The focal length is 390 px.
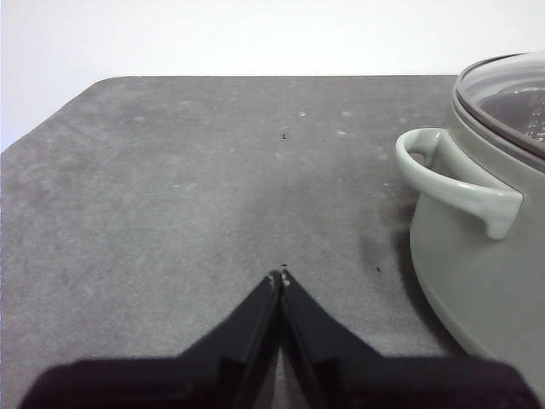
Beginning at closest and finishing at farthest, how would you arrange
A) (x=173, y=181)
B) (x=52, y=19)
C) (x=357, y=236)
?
(x=357, y=236)
(x=173, y=181)
(x=52, y=19)

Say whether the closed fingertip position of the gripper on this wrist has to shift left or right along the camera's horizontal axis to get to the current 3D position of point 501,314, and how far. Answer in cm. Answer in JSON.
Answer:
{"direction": "right", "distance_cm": 10.6}

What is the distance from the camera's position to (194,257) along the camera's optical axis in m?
0.309

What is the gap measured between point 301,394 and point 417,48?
748 millimetres

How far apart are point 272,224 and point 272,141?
0.174 metres

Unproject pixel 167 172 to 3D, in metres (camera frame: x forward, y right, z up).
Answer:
(0.424, -0.122, 0.036)

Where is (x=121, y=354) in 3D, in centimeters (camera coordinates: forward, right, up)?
(23.6, -9.6, -9.1)

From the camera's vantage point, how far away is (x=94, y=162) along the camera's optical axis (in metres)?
0.445

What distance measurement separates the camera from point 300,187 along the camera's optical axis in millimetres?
399

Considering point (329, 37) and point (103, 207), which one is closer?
point (103, 207)

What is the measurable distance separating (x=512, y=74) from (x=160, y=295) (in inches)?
11.51

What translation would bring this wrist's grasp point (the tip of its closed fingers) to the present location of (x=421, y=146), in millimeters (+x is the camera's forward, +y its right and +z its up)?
(85, 80, 60)

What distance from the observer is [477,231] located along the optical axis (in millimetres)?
187

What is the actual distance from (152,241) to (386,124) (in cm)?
35.7

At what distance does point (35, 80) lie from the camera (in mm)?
747

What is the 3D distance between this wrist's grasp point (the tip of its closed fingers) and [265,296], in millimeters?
24

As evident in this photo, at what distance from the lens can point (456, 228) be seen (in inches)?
8.01

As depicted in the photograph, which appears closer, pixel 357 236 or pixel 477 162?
pixel 477 162

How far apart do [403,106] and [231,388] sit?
594mm

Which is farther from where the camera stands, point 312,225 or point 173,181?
point 173,181

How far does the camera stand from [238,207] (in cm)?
36.8

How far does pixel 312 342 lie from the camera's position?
8.4cm

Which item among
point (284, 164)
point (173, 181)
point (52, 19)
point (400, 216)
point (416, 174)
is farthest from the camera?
point (52, 19)

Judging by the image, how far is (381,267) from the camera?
299 mm

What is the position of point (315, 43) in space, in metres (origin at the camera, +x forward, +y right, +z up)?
(0.706, 0.066, 0.295)

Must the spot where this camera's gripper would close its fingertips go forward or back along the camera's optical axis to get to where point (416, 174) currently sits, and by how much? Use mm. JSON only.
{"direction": "forward", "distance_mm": 48}

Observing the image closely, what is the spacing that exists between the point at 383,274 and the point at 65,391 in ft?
0.871
